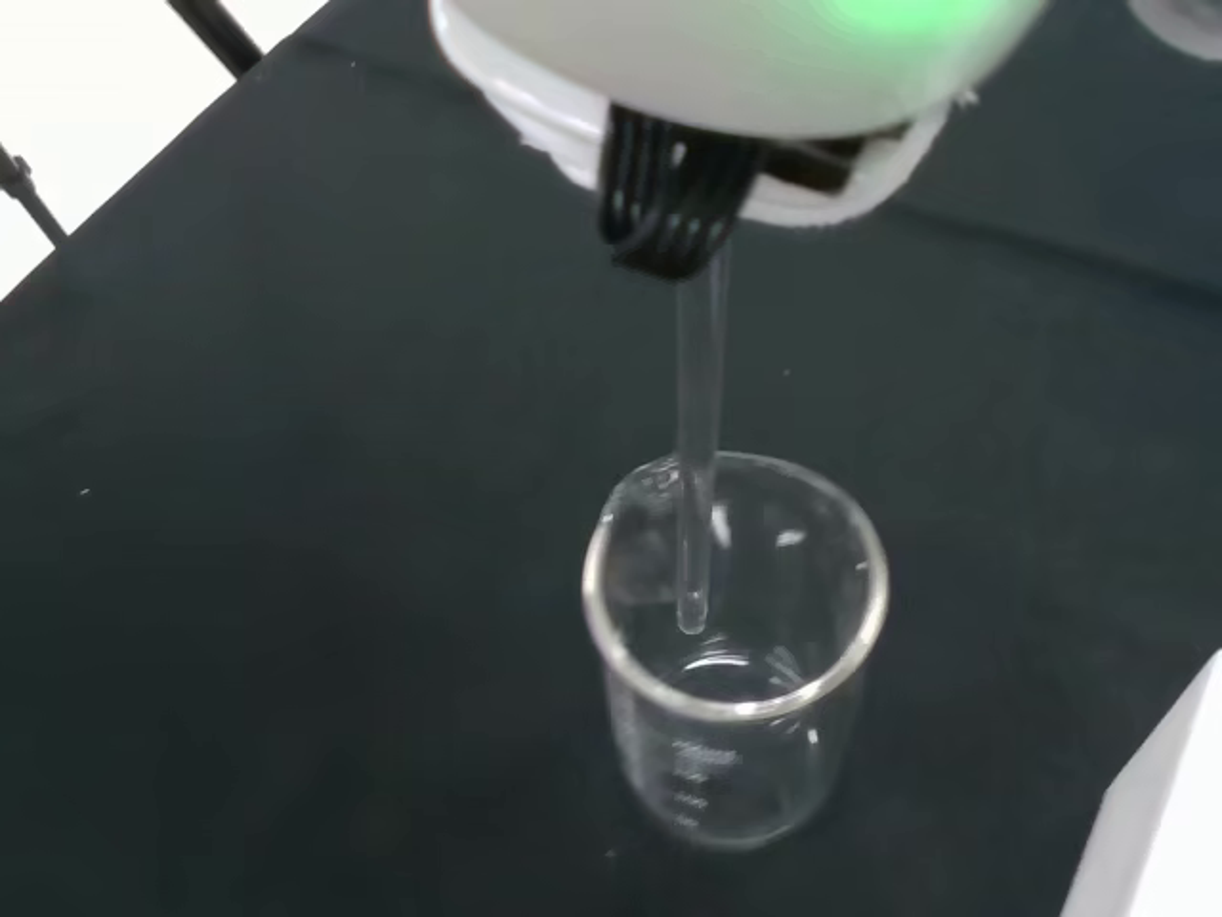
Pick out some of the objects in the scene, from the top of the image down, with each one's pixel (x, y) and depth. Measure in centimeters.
- clear glass beaker: [732, 734]; 25.5 cm
- white box: [1154, 849]; 23.4 cm

